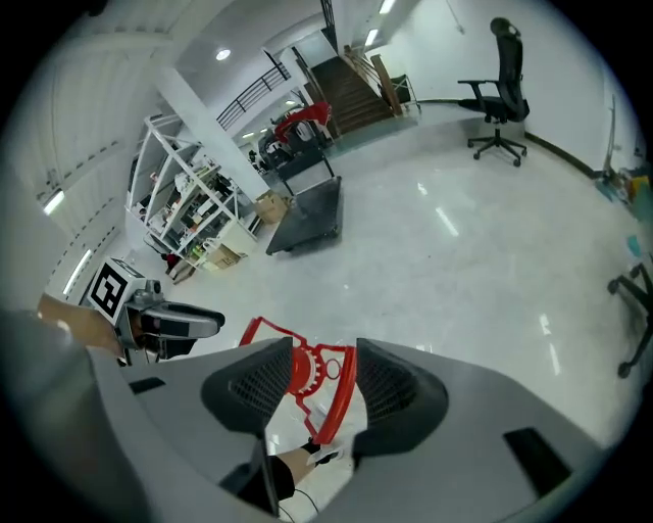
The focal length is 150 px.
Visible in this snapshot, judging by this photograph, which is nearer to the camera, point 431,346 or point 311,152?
point 431,346

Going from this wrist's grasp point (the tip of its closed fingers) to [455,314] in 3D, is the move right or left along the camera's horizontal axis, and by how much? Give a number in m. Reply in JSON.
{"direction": "right", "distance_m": 0.520}

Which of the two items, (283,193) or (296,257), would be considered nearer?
(296,257)

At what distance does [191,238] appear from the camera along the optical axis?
1.984 metres

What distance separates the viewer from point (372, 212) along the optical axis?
3.624ft

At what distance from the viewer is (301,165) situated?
4.344 feet

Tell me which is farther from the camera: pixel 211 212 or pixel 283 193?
pixel 283 193

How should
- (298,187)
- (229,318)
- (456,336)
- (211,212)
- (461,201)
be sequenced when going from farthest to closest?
(298,187) > (211,212) > (229,318) > (461,201) > (456,336)

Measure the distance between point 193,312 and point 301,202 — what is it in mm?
1422

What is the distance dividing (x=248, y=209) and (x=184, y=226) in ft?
5.441

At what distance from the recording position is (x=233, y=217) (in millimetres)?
1662

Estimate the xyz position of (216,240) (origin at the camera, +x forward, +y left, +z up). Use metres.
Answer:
(1.659, 1.306, 0.296)

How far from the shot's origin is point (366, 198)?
1.265 metres

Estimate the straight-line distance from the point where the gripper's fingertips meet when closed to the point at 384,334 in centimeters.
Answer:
58.8

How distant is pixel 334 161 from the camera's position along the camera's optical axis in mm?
1614

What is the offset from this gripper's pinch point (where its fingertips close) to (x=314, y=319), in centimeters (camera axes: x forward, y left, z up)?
(68.9, 4.0, -23.8)

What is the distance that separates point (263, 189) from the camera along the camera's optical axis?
1.932m

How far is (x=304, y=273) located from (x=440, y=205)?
1018mm

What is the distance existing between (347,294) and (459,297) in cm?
51.8

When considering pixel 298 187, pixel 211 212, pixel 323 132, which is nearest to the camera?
pixel 211 212

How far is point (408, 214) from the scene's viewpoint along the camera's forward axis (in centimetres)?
91.8

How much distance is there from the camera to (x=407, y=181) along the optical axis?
1.147 m

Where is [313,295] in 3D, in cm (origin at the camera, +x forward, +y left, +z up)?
(90.2, 5.9, -18.4)

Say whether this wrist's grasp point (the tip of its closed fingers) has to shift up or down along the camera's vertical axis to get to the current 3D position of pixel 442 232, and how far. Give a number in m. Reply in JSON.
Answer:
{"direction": "up", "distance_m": 0.230}

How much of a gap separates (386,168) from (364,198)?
61.0 cm

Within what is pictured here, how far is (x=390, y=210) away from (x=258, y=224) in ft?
5.803

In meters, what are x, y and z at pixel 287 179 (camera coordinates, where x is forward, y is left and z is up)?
(1.447, 0.374, 0.878)
